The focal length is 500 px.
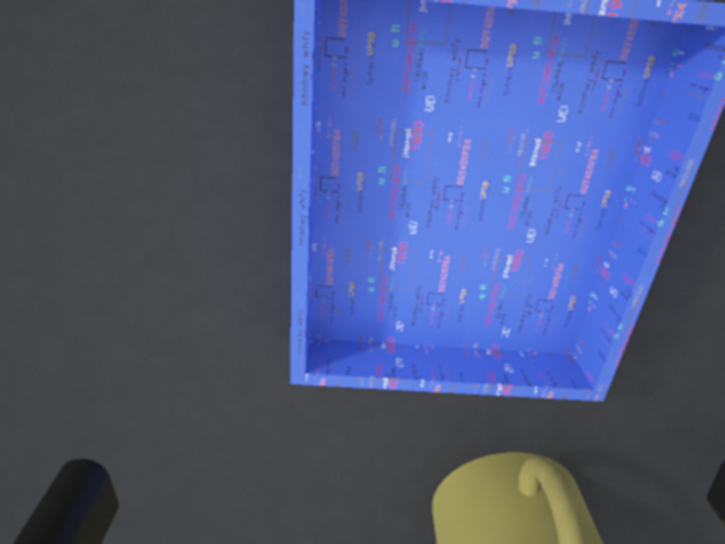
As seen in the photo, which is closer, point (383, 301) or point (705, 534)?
point (383, 301)

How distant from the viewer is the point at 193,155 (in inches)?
8.08

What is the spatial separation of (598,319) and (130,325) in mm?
223

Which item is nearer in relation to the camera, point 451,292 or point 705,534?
point 451,292

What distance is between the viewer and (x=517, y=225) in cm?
21.8

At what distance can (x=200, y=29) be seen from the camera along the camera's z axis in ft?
0.600

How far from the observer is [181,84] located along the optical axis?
192 millimetres

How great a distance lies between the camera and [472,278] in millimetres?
230

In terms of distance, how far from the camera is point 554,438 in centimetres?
28.4

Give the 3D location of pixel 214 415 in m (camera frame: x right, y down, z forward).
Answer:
(-0.082, 0.079, 0.275)

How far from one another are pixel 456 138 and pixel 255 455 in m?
0.209

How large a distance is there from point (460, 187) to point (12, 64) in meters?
0.180

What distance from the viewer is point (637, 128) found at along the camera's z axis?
198 millimetres

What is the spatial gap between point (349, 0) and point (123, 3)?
0.081 metres

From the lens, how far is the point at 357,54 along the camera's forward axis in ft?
0.605

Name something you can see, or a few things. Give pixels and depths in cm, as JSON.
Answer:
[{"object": "tray", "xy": [489, 184], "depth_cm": 20.9}]

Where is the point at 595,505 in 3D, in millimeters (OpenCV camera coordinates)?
(146, 146, 312)
